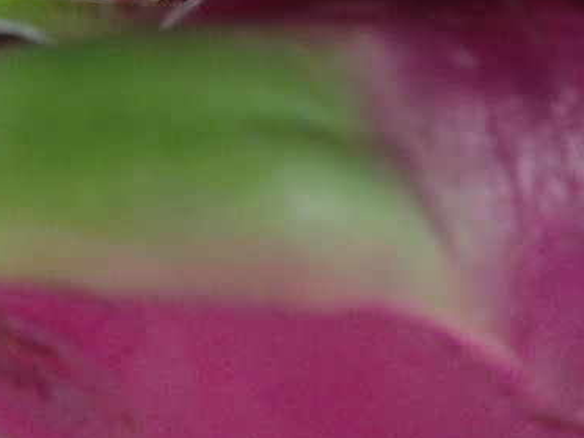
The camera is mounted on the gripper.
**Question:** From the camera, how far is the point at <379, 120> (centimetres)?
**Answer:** It's roughly 7.0 cm from the lens.

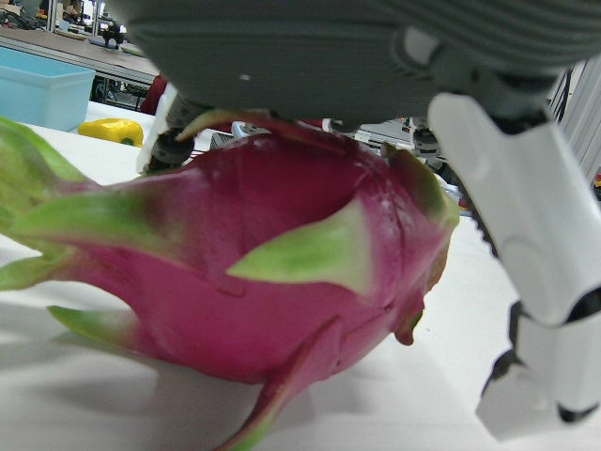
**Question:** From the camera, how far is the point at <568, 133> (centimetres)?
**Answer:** It's roughly 55.2 cm from the lens.

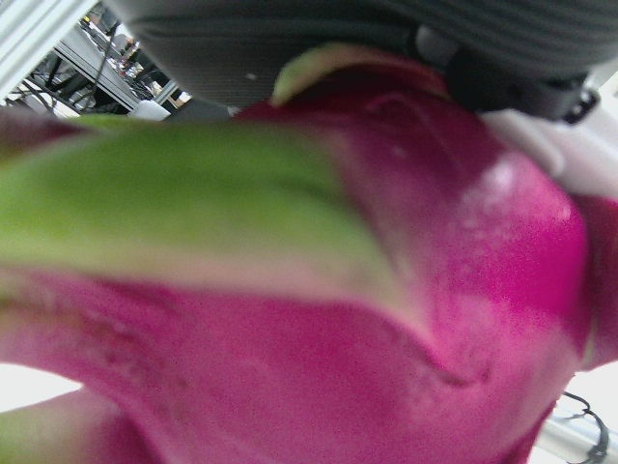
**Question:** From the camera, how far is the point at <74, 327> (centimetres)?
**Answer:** It's roughly 7.3 cm from the lens.

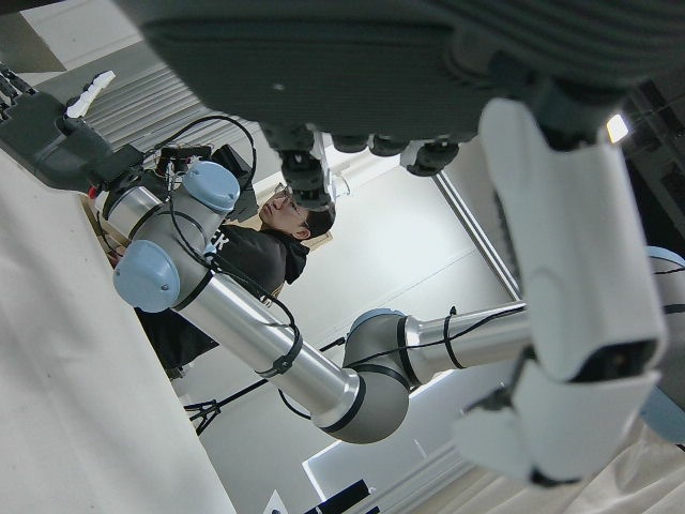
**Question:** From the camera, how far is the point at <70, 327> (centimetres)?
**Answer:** It's roughly 85.3 cm from the lens.

